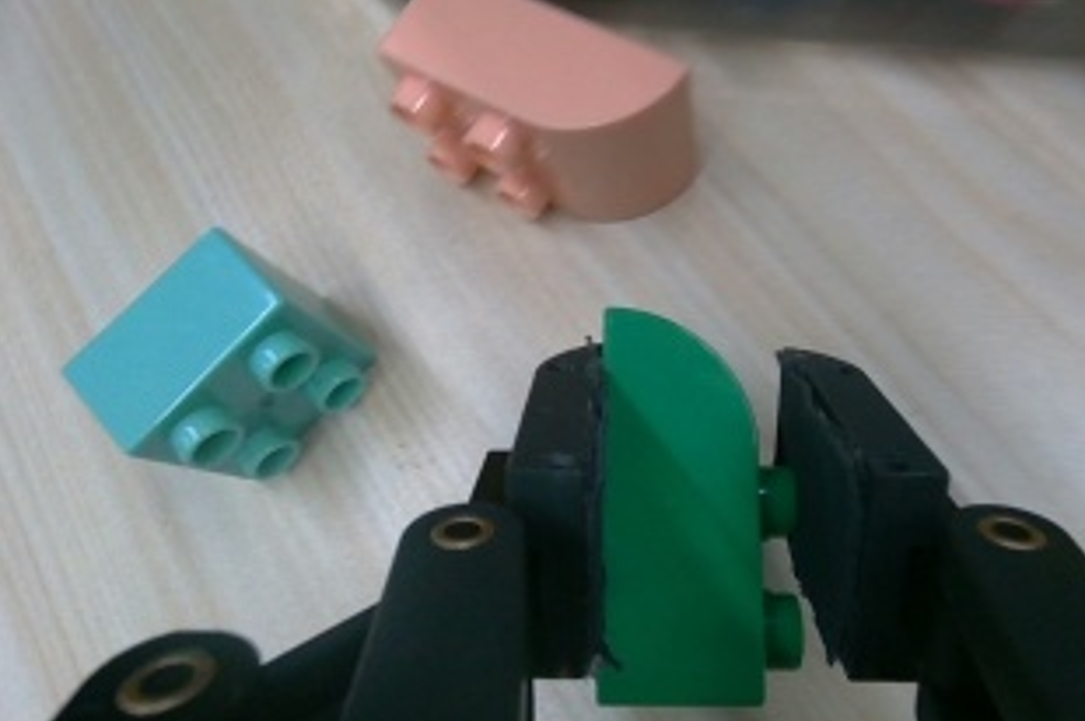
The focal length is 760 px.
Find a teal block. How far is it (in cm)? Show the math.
Position in the image: (218, 376)
Endpoints: (144, 296), (299, 452)
Apparent size = √((299 - 144)² + (452 - 296)²) = 220 px
Real size ≈ 3.5 cm
Depth = focal length × real size / apparent size = 760 × 3.5 / 220 = 12.1 cm
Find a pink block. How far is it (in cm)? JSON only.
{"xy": [544, 96], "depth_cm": 11.5}
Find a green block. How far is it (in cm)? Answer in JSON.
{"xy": [680, 519], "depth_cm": 8.9}
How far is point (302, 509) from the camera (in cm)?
13.5
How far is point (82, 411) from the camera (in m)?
0.147
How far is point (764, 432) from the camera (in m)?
0.114
